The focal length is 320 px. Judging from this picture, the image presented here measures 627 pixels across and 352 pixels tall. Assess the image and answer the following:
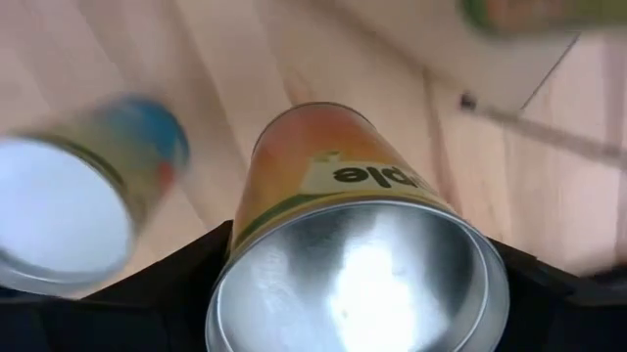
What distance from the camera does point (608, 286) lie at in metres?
0.29

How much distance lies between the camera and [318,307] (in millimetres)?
80

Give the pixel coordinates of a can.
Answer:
(339, 215)

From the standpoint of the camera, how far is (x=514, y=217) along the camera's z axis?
0.26 meters

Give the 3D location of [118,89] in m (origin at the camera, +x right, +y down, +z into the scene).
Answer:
(-0.117, -0.053, 0.189)

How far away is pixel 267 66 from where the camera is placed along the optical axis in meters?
0.20

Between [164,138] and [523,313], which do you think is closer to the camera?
[523,313]

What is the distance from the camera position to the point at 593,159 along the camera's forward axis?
0.811ft

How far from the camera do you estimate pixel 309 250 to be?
7.6 centimetres

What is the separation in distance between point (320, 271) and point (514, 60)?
156 millimetres

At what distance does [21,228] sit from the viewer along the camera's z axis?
0.11 meters

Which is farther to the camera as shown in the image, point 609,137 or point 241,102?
point 609,137

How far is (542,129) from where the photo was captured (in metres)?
0.23

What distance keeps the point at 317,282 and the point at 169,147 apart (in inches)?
5.22

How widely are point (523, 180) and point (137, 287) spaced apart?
27.3cm

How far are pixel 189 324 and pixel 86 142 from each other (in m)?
0.09

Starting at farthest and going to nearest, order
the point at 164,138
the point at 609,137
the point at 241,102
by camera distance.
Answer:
the point at 609,137
the point at 241,102
the point at 164,138

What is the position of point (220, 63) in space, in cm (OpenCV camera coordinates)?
(-5.6, -7.0, 19.1)
